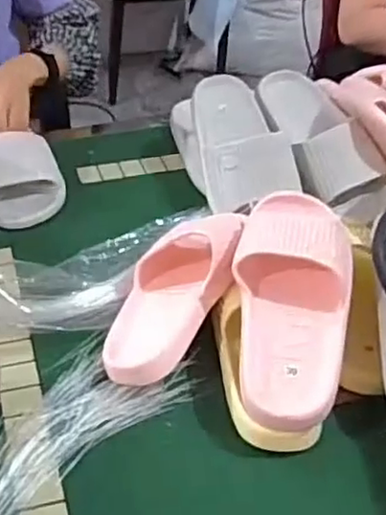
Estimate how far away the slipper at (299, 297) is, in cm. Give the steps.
Edge pixels: (291, 191), (291, 431)
Physical size across the line of sight ≈ 22.4 cm
Apparent size = 431 - 191 = 240 px
Focal length ≈ 650 px
Depth = focal length × physical size / apparent size = 650 × 22.4 / 240 = 60.7 cm
